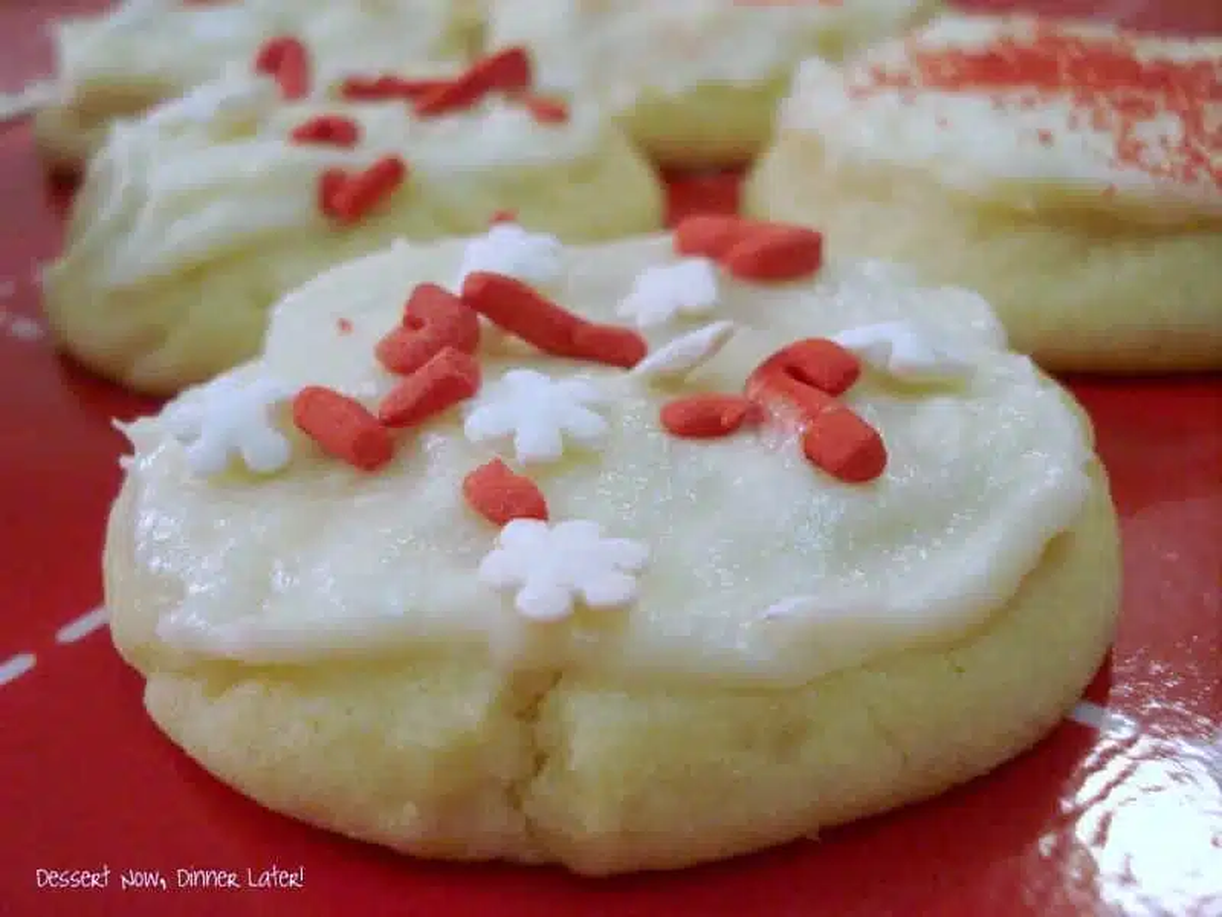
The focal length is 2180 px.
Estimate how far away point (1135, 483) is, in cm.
17.3
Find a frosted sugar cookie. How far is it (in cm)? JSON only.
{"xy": [610, 549], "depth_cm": 13.4}
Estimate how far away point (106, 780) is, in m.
0.146
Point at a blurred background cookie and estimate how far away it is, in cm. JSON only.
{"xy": [315, 202], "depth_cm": 19.3}
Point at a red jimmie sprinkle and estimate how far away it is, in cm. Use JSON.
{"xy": [550, 323], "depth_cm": 15.8}
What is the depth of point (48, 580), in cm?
16.9
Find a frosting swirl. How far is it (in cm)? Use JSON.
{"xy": [640, 483], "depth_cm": 14.2}
